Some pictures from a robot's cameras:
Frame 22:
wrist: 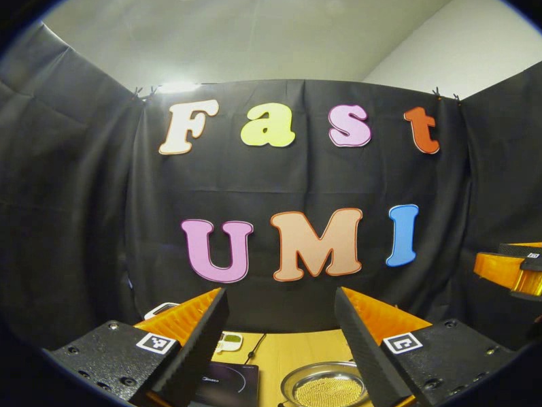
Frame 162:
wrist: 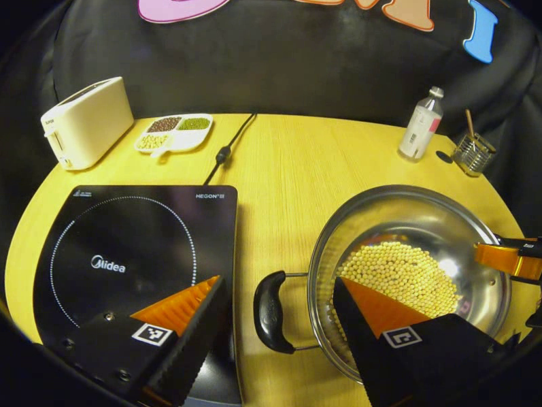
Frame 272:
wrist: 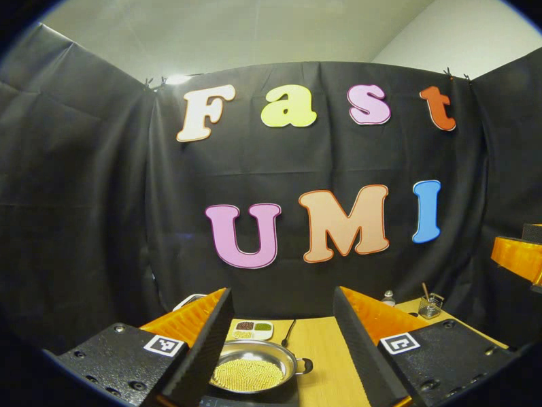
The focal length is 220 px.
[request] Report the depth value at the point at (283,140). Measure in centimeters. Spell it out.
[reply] Eighty-one centimetres
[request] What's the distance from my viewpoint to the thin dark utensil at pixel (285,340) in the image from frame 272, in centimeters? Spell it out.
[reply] Sixty-seven centimetres
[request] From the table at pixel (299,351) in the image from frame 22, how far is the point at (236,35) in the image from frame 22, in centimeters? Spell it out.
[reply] Two hundred fifty-two centimetres
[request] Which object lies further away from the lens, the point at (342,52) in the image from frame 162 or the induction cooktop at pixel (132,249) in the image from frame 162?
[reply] The point at (342,52) in the image from frame 162
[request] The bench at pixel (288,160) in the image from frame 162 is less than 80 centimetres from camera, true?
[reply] Yes
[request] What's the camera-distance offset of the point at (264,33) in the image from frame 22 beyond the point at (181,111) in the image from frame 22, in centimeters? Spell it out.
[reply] Forty-three centimetres
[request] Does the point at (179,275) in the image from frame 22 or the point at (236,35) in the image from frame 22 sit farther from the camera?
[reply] The point at (236,35) in the image from frame 22
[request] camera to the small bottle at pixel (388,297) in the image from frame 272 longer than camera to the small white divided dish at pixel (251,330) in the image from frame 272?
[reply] No
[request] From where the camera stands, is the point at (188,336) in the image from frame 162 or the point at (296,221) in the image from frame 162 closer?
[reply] The point at (188,336) in the image from frame 162
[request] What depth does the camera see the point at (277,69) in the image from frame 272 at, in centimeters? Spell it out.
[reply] Eighty-three centimetres
